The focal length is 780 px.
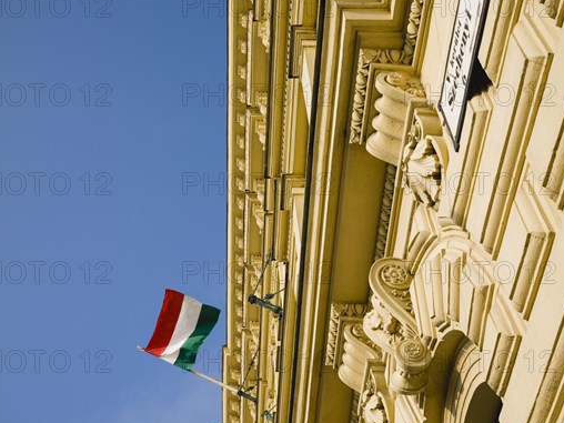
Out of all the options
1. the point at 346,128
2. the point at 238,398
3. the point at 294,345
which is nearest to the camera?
the point at 346,128

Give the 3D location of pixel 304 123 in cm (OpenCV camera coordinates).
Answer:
(45, -173, 1542)

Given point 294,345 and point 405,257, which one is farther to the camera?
point 294,345

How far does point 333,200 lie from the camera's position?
11.2 metres

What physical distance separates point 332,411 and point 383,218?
4.22 metres

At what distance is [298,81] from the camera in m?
14.6

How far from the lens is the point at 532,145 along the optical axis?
6.53 m

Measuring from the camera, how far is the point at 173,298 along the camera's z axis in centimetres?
1850

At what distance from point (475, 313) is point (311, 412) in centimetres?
668

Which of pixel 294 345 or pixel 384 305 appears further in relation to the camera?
pixel 294 345

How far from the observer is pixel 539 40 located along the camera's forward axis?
6429 millimetres

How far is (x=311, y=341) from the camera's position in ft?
42.2

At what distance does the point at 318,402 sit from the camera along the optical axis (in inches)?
537

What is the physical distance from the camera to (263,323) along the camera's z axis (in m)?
21.8

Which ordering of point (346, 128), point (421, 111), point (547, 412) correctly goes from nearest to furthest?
point (547, 412) < point (421, 111) < point (346, 128)

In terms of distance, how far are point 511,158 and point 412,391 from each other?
362cm

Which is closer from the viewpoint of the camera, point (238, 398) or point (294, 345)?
point (294, 345)

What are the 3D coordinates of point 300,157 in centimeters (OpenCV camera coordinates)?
(37, -109, 1569)

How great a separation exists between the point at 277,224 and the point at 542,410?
462 inches

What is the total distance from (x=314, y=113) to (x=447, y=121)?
9.46ft

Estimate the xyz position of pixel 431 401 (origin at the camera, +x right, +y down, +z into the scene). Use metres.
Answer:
(1.90, 2.41, 9.89)

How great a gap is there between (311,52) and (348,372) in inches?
205

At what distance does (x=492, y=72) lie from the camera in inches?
283
